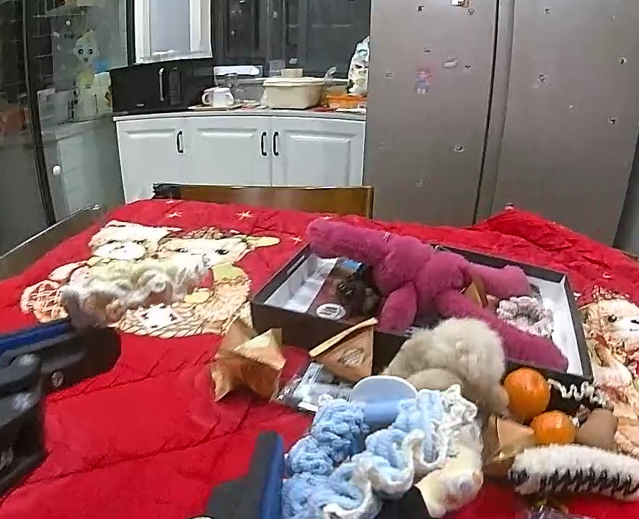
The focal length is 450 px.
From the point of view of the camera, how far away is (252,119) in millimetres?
1862

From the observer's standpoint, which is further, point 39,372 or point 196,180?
point 196,180

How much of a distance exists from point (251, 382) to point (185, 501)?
0.347ft

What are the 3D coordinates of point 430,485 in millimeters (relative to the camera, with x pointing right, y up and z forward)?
(62, -123, 217)

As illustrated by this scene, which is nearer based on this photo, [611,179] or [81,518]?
[81,518]

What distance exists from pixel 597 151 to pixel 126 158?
2068 millimetres

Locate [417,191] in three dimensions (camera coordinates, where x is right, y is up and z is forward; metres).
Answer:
(0.316, 0.225, 1.404)

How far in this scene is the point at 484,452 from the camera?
0.257 m

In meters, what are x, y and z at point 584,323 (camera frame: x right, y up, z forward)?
(0.307, -0.063, 0.444)

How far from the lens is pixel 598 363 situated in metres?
0.375

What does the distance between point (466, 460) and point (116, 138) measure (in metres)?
2.458

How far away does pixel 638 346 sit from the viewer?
1.261ft

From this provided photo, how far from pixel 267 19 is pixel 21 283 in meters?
2.121

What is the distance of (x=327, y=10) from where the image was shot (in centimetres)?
202.4

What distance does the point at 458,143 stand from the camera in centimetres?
130.1

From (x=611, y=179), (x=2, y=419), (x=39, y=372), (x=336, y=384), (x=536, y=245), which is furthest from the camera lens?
(x=611, y=179)

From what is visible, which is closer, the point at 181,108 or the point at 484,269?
the point at 484,269

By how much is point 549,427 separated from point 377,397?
216 mm

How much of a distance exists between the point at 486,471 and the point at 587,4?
135.8 cm

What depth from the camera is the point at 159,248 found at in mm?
582

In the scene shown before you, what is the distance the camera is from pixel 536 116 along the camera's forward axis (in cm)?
118.5

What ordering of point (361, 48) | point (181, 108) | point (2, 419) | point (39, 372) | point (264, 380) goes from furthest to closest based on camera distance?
1. point (181, 108)
2. point (361, 48)
3. point (264, 380)
4. point (39, 372)
5. point (2, 419)

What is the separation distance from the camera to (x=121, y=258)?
1.831ft
